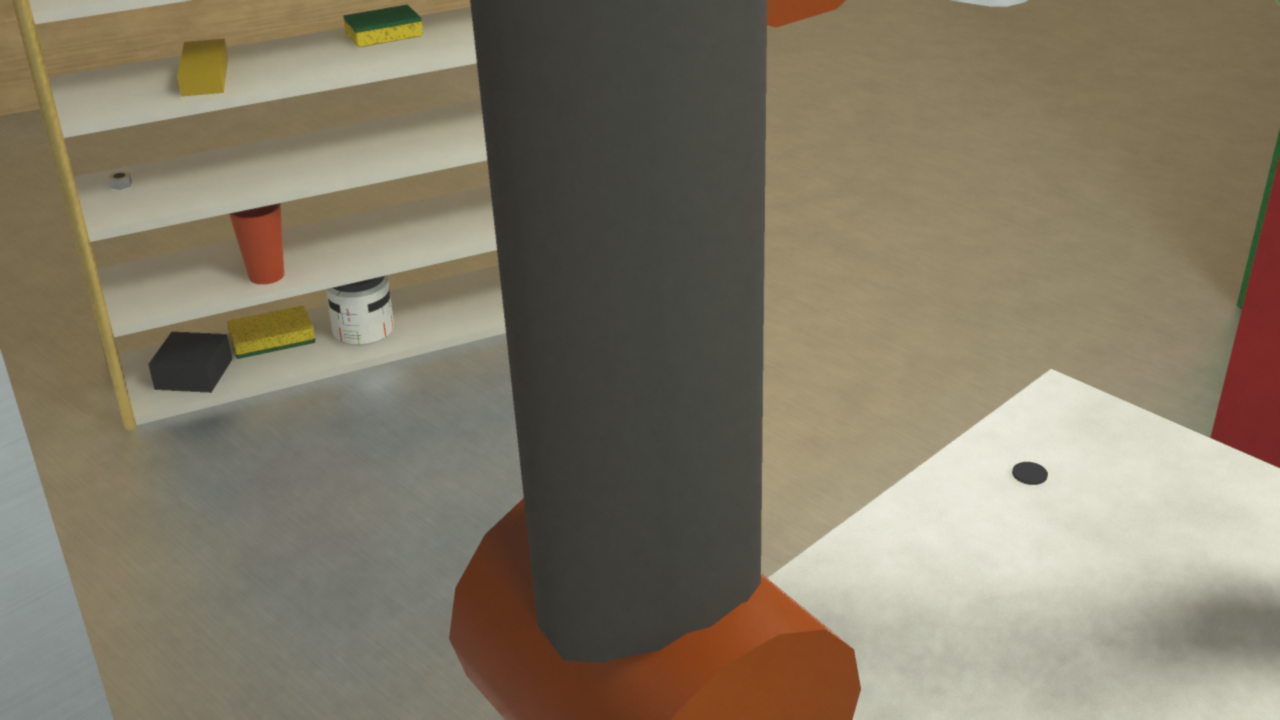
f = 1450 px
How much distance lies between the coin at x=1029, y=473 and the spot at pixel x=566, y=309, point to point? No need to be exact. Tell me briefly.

I get 0.50 m.

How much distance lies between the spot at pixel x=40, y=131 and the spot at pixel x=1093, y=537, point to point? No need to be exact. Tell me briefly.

I get 2.52 m.

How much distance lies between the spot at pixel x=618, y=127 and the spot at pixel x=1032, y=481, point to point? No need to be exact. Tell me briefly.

I get 0.53 m.

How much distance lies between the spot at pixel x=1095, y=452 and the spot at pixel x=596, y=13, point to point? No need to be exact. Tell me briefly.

I get 0.58 m.

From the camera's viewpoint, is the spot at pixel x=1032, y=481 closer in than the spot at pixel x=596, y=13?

no

